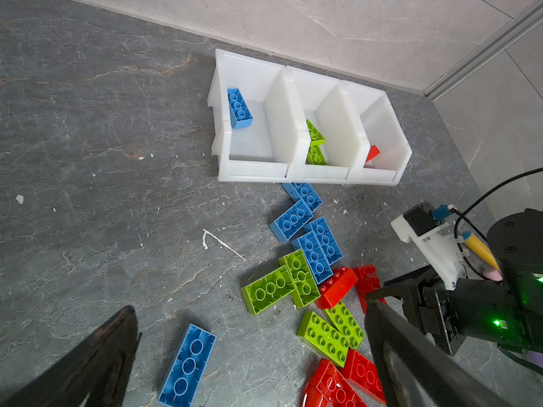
If the blue brick at (186,369) is ranked as less distant from the camera than the blue lego at (240,115), is that ranking wrong or correct?
Answer: correct
If the camera pans left, will the blue brick at (186,369) drift toward the middle of the frame?
Answer: yes
Suppose the arm on whichever side of the frame is closer handles the blue brick at (186,369). Is that the left-side arm?
Answer: yes
Applying a synthetic depth-of-field filter focused right near the lens, which would lose less detail, the blue brick at (186,369) or the blue lego at (240,115)?
Answer: the blue brick
